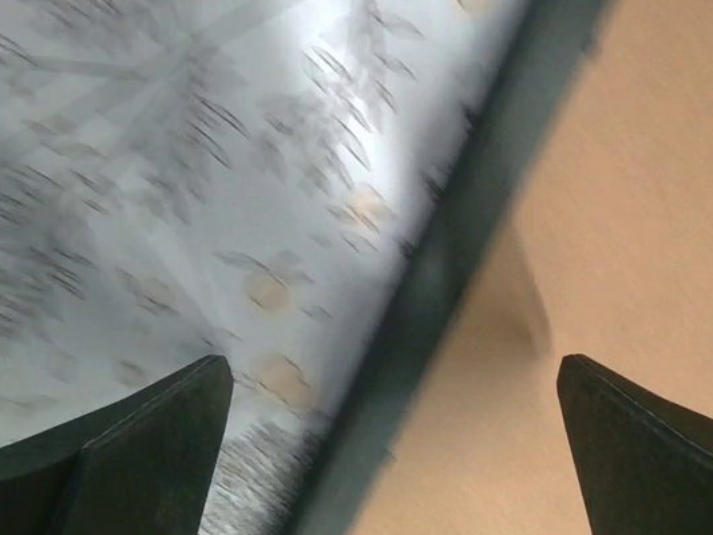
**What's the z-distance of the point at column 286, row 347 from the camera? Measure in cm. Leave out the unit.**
15.3

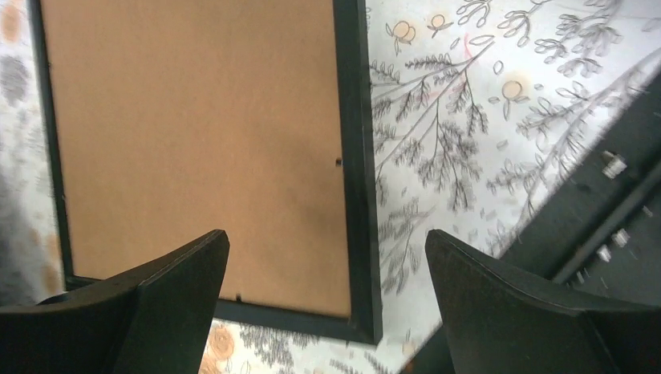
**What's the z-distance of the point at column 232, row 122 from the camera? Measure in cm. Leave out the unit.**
24.4

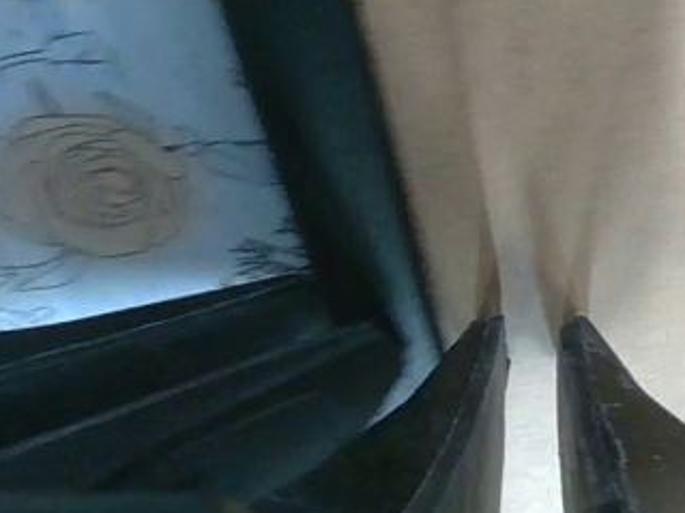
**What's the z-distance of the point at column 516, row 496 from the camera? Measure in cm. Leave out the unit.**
17.8

